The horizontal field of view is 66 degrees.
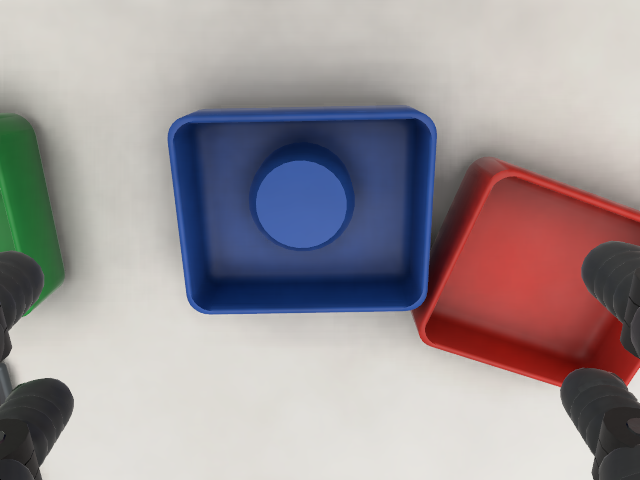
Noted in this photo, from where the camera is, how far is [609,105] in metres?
0.23

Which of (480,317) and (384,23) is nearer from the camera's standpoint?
(384,23)

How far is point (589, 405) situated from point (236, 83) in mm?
186

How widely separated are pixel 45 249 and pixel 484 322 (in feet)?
0.74

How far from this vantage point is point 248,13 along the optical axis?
0.22 meters

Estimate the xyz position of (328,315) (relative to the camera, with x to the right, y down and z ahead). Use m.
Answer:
(0.005, 0.041, 0.269)

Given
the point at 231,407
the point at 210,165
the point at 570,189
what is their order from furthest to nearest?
the point at 231,407 > the point at 210,165 > the point at 570,189

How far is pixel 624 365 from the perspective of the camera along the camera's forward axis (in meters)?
0.25

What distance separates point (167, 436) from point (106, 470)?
0.05m

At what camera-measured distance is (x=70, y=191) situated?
245mm

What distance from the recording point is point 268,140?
23.4cm

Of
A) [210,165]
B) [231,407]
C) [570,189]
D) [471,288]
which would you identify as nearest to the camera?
[570,189]

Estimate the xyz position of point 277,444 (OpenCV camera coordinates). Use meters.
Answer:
(-0.026, 0.123, 0.298)

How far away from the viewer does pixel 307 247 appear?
0.739 feet

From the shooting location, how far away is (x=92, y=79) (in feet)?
0.74

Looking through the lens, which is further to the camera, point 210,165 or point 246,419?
point 246,419

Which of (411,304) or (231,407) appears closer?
(411,304)

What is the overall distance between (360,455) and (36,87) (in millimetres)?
264

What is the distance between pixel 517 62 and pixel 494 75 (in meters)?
0.01

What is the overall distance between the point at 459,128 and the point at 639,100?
83 millimetres

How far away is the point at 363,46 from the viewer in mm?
222

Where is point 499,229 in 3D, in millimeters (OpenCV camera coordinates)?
(90, -5, 249)

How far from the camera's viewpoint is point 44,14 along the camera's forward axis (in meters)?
0.22
